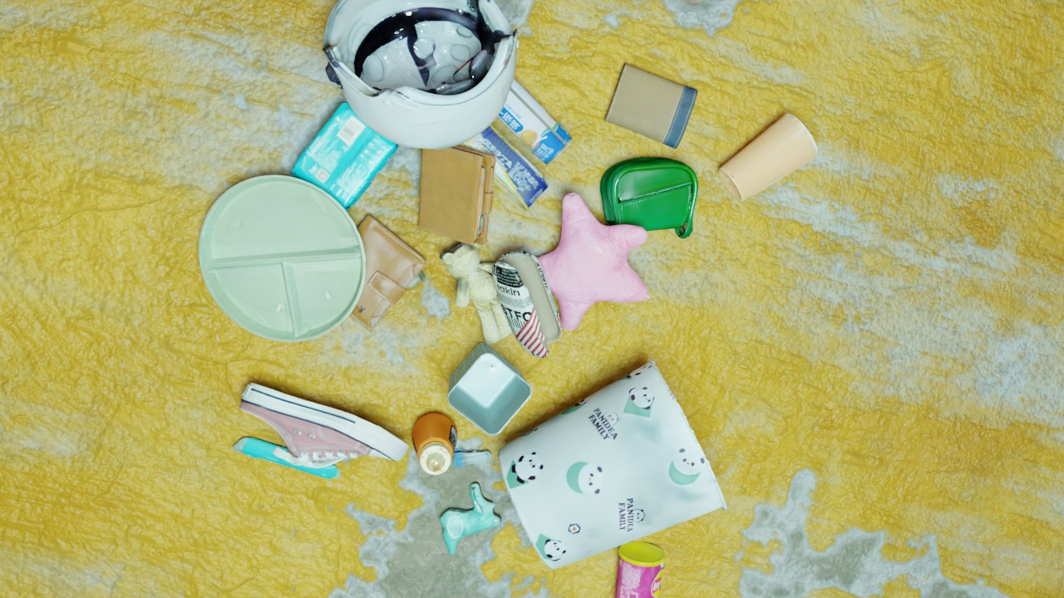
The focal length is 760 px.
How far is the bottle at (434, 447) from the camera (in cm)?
105.6
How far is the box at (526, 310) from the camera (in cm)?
107.5
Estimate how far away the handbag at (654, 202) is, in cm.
109.0
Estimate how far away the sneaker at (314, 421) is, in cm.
105.8
